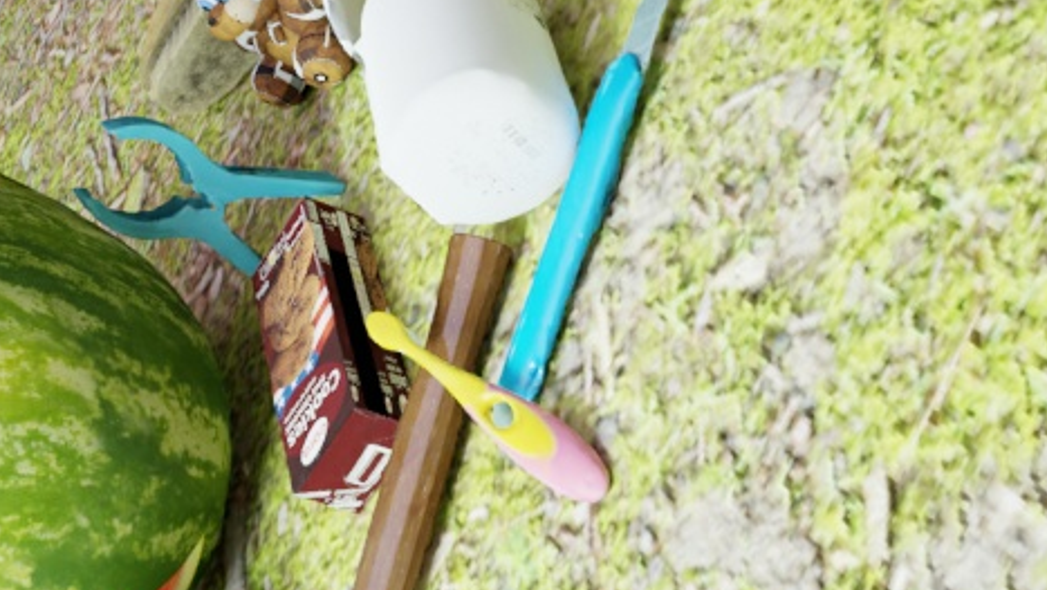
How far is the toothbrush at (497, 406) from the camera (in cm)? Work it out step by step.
Opposite edges: (366, 317), (608, 492)
Actual size across the line of sight ~ 10.9 cm
Size in pixels = sqrt((608 - 366)**2 + (492 - 317)**2) = 299 px
Focal length ~ 2060 px
Distance = focal length * actual size / size in pixels = 2060 * 10.9 / 299 = 75.1 cm
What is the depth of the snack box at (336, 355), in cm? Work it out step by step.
Opposite edges: (300, 200), (364, 507)
Actual size across the line of sight ~ 13.5 cm
Size in pixels = sqrt((364 - 300)**2 + (507 - 200)**2) = 314 px
Distance = focal length * actual size / size in pixels = 2060 * 13.5 / 314 = 88.6 cm
